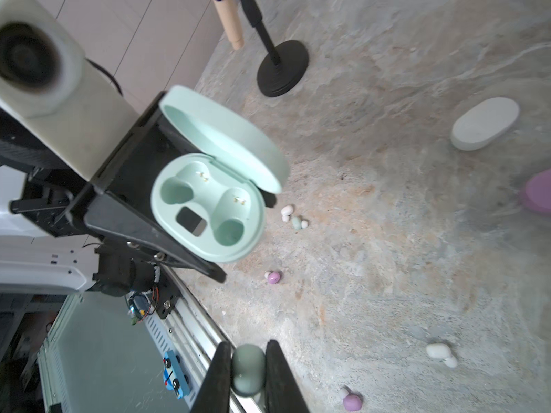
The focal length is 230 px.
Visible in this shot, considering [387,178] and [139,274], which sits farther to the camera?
[139,274]

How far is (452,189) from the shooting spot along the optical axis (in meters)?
0.32

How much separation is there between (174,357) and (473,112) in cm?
58.3

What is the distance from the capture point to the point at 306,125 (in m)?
0.45

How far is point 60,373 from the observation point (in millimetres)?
592

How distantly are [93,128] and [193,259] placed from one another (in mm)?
94

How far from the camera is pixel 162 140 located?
0.15 metres

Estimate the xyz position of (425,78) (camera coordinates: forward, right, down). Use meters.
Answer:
(0.381, 0.215, -0.173)

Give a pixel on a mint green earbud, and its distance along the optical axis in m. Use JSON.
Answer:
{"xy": [249, 373], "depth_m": 0.071}

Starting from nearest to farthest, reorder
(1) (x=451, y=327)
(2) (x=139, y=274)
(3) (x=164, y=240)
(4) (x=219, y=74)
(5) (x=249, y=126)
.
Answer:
(5) (x=249, y=126), (3) (x=164, y=240), (1) (x=451, y=327), (2) (x=139, y=274), (4) (x=219, y=74)

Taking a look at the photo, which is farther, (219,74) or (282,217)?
(219,74)

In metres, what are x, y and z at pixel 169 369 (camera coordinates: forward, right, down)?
(0.401, -0.199, 0.286)

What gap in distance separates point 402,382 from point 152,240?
32.4 centimetres

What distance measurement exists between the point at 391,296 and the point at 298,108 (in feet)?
1.12

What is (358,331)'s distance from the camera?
318 mm

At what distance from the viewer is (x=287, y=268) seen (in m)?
0.39

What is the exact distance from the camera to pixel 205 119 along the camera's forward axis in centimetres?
9.3

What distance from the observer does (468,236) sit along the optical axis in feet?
0.99
